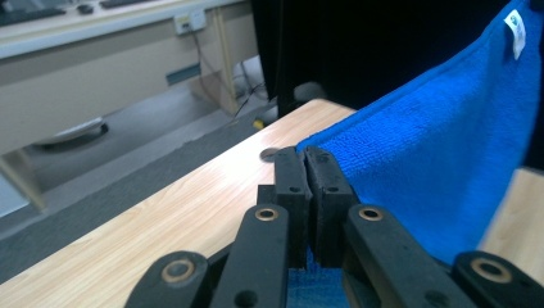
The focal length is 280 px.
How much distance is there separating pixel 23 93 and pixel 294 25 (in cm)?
127.2

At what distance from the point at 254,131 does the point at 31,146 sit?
55.53 inches

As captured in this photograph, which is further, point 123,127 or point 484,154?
point 123,127

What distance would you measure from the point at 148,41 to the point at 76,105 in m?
0.442

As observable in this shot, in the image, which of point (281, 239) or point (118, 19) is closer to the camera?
point (281, 239)

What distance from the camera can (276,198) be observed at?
0.081 meters

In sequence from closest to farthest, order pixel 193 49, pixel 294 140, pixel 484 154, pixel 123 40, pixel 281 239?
1. pixel 281 239
2. pixel 484 154
3. pixel 294 140
4. pixel 123 40
5. pixel 193 49

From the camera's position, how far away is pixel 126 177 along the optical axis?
144.2 centimetres

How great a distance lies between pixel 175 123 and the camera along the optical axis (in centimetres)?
184.3

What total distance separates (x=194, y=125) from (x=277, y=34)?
0.766 metres

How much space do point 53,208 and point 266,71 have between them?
4.391ft

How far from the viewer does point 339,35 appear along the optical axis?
1412 millimetres

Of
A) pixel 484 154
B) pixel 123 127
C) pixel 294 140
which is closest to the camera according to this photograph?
pixel 484 154

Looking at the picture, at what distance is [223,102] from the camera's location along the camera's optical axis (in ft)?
6.246

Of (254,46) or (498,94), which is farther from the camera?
(254,46)

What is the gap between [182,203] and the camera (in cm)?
48.2

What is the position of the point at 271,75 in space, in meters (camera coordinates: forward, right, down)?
(1.753, -0.007, -0.497)

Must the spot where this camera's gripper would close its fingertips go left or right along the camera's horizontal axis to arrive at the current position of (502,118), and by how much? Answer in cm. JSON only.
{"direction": "right", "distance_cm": 15.7}

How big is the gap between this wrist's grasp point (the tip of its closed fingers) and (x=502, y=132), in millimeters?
180

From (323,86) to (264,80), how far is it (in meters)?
0.376

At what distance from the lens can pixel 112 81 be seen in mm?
1308

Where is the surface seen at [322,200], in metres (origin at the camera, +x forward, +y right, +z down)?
(0.078, 0.014, 0.013)

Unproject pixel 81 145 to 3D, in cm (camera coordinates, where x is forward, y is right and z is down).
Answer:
(171.0, -118.2, -5.2)

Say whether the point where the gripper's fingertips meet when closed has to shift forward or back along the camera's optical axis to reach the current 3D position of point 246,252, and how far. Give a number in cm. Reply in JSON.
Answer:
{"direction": "back", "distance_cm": 5.5}

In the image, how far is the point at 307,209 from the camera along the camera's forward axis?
81mm

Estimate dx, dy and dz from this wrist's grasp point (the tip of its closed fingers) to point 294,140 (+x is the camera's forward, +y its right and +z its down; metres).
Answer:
(0.489, 0.038, -0.037)

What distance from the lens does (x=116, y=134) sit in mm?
1787
